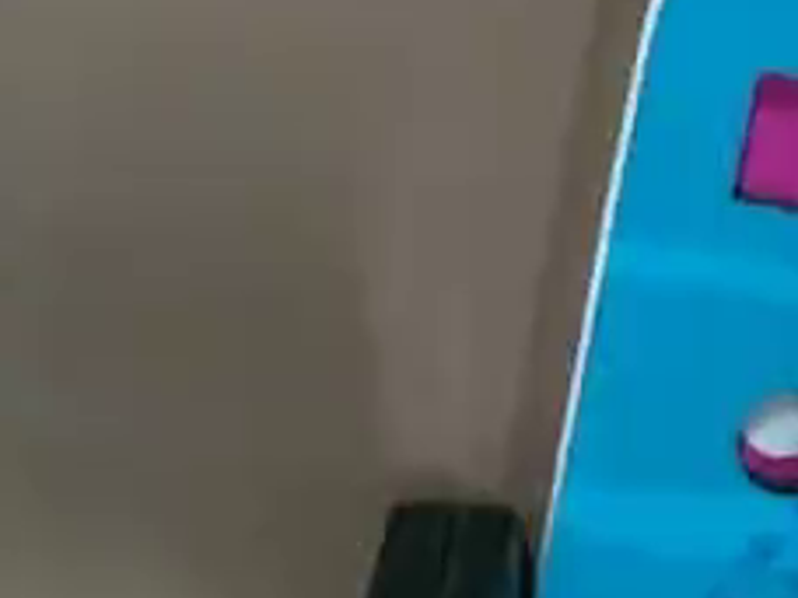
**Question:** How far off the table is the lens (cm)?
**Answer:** 14.9 cm

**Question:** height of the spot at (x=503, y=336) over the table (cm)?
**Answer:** 0.0 cm

